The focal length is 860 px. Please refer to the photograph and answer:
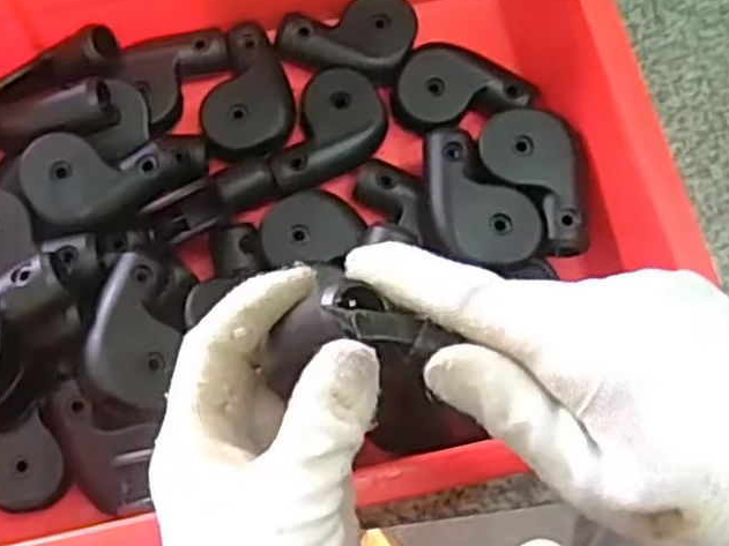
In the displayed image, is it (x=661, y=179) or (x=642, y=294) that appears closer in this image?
(x=642, y=294)

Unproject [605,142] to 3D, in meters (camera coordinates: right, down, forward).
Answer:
(0.107, -0.059, 0.397)

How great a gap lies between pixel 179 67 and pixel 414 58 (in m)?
0.120

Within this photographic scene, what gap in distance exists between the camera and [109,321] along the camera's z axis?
36.4cm

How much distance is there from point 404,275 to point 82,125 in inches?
8.04

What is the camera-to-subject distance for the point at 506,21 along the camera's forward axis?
0.470 meters

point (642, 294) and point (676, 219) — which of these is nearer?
point (642, 294)

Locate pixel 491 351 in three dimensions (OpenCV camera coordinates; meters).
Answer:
(0.036, 0.022, 0.256)

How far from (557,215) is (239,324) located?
185mm

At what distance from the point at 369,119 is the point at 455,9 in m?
0.097

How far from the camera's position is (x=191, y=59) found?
0.430 m

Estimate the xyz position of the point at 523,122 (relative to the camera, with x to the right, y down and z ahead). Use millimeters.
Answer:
(73, -70, 406)

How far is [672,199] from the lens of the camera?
370 millimetres

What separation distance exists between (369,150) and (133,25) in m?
0.135

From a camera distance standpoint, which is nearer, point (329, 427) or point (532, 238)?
point (329, 427)

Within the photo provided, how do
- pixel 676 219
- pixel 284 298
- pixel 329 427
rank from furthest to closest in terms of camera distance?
pixel 676 219
pixel 284 298
pixel 329 427

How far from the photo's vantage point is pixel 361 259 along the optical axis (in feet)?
0.916

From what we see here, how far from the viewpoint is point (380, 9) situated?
17.56 inches

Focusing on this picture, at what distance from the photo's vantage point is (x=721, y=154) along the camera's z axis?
0.471 meters

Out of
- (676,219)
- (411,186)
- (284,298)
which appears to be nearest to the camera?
(284,298)

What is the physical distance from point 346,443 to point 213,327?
59 millimetres

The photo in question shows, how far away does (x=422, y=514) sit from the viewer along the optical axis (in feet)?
1.365

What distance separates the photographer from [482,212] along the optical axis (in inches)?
15.73
